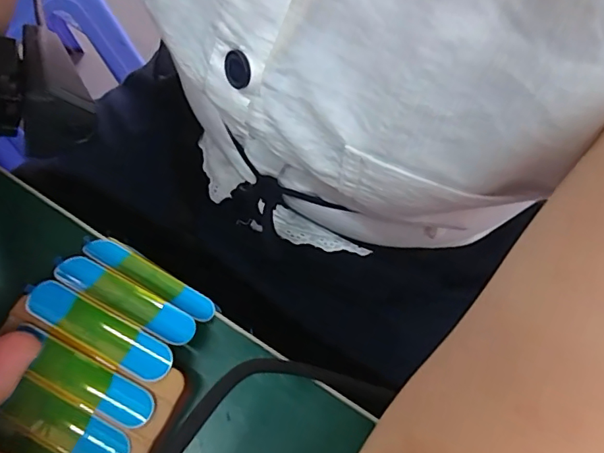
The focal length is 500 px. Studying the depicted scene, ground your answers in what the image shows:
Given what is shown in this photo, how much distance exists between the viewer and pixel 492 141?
0.16 m

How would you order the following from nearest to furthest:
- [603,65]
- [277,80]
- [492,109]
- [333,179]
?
[603,65]
[492,109]
[277,80]
[333,179]

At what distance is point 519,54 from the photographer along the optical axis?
13.9cm

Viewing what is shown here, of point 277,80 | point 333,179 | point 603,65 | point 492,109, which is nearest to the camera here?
point 603,65

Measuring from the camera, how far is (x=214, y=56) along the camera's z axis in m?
0.20

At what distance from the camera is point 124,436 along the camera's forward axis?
0.18 meters

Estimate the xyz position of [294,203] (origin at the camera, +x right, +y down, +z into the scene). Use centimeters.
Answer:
(-0.5, -1.5, 32.9)

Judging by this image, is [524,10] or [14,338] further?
[14,338]

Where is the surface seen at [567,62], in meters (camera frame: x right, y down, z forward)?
(0.069, -0.042, 0.130)

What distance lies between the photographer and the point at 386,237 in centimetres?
33.0

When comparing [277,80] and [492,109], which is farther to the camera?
[277,80]

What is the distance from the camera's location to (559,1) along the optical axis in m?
0.12

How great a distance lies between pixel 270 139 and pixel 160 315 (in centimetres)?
8.9

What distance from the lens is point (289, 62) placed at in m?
0.19

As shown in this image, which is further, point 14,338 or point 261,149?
point 261,149

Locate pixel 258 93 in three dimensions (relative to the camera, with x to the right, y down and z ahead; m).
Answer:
(-0.018, -0.054, 0.204)

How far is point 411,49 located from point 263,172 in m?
0.17

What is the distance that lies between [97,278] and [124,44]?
752mm

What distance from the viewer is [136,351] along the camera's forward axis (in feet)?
0.61

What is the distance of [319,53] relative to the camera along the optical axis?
190 millimetres

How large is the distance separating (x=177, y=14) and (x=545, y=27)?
0.14 meters
